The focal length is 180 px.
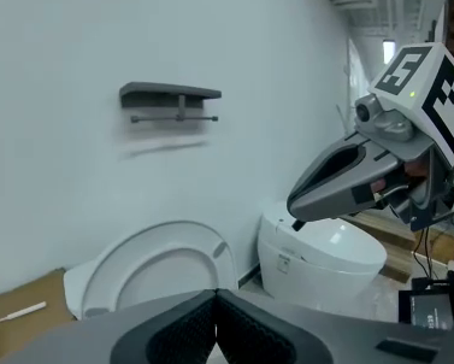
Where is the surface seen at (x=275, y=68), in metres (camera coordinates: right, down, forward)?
(0.264, -0.619, 0.904)

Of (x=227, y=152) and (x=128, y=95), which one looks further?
(x=227, y=152)

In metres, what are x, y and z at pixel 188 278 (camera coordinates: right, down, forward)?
(-0.088, 0.220, 0.379)

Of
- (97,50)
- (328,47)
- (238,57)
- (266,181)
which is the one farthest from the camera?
(328,47)

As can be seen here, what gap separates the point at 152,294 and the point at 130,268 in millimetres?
103

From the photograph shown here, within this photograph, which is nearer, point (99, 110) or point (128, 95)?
point (99, 110)

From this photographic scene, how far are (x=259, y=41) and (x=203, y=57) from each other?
0.387m

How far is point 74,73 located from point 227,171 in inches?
24.64

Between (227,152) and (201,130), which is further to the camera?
(227,152)

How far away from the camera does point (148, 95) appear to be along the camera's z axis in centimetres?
48.4

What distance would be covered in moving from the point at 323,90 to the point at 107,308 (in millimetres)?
1962

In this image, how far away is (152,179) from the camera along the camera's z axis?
0.546 metres

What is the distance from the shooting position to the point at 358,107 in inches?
6.13

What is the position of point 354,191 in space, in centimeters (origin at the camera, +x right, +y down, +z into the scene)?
(9.8, 0.5, 12.6)

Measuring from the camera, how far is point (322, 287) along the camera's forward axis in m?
0.763

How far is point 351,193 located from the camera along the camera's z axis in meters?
0.127

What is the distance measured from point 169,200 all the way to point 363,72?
15.673 feet

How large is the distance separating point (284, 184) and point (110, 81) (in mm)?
1106

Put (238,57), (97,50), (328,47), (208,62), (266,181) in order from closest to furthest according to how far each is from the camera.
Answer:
(97,50) → (208,62) → (238,57) → (266,181) → (328,47)

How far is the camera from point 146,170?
0.526 m

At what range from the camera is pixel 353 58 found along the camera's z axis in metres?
2.397

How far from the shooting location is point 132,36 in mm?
409

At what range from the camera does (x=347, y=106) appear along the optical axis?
2.333 meters
